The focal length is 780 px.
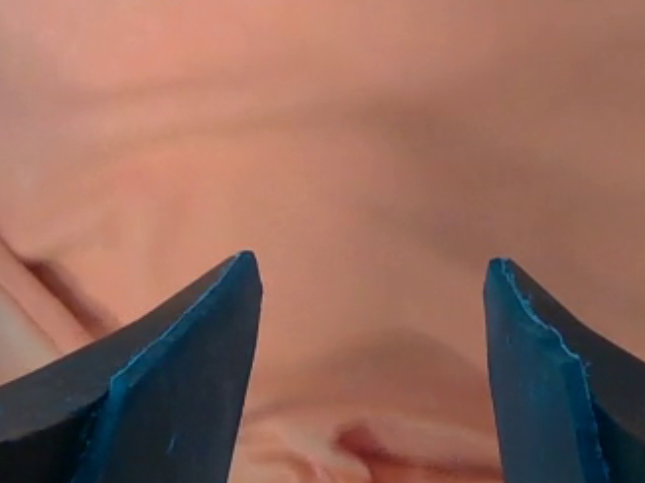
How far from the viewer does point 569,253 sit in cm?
18.5

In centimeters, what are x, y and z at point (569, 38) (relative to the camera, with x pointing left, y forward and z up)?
(-5.8, 17.4, 4.8)

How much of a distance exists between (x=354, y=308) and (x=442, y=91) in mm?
64

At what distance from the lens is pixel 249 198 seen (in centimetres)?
22.2

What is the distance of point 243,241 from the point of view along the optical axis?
0.226 meters

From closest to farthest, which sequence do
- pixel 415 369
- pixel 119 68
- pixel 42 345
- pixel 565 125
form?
pixel 565 125
pixel 415 369
pixel 119 68
pixel 42 345

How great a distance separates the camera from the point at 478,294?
0.198 metres

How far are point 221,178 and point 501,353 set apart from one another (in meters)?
0.120

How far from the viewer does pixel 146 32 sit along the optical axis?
0.741 feet

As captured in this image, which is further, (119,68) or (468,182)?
(119,68)

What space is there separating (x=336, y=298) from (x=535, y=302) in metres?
0.103

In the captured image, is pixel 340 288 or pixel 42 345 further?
pixel 42 345

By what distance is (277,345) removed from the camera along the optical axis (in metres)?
0.228

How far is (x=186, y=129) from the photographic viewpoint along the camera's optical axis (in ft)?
0.744

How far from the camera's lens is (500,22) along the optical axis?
0.593ft

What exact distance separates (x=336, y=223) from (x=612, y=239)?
73 mm

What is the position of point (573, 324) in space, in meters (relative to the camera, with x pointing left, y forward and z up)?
(-0.036, 0.108, -0.012)

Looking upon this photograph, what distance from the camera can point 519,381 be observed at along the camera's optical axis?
108mm

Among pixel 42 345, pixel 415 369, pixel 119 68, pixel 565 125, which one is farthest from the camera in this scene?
pixel 42 345

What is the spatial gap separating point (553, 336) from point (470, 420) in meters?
0.110

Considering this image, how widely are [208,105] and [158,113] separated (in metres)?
0.017

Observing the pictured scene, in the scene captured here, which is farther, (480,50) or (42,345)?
(42,345)

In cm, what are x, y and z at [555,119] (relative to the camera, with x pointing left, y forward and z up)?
(-5.6, 18.0, 2.9)
